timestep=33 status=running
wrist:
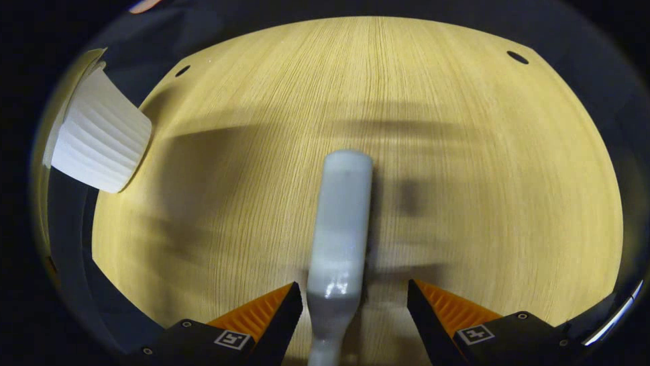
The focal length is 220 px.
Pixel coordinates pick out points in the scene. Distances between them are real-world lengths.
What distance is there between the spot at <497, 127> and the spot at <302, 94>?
22.6 cm
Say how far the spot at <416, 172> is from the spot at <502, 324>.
15.1 cm
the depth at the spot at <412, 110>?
19.6 cm
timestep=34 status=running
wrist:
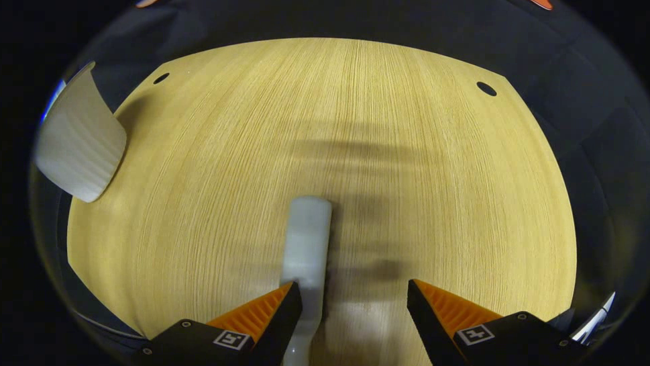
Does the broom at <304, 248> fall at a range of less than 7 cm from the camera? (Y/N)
N
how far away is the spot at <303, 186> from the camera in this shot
22.1 cm
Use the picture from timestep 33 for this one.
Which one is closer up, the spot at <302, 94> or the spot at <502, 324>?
The spot at <502, 324>
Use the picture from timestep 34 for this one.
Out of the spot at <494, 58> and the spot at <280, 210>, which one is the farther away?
The spot at <494, 58>
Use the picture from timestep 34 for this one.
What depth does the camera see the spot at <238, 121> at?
27.1 cm
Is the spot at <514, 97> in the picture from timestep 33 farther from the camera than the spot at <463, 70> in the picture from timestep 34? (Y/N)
N
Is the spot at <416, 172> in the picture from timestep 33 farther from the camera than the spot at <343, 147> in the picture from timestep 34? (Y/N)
N
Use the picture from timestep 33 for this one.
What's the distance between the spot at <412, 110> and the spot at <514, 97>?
17.4 cm
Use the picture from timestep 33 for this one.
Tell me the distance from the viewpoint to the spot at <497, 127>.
17.2 cm
